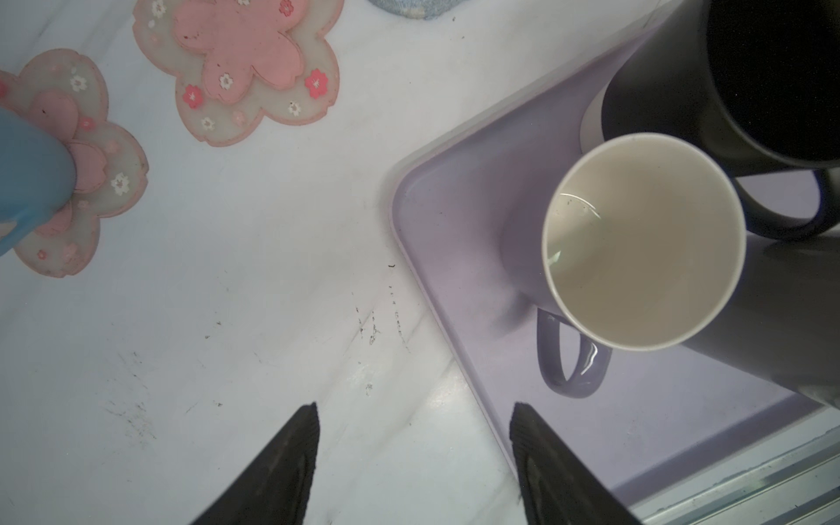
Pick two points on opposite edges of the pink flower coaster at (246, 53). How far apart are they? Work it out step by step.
True span: about 12.6 cm
Edges: (167, 73), (338, 73)
Apparent span = 338 - 167 = 171 px
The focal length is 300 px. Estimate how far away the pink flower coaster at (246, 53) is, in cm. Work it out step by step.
Depth = focal length * true span / apparent span = 300 * 12.6 / 171 = 22.1 cm
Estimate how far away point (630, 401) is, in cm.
21.4
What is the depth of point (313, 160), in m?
0.216
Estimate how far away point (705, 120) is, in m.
0.113
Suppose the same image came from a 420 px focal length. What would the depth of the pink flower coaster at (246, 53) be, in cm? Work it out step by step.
Depth = focal length * true span / apparent span = 420 * 12.6 / 171 = 30.9 cm
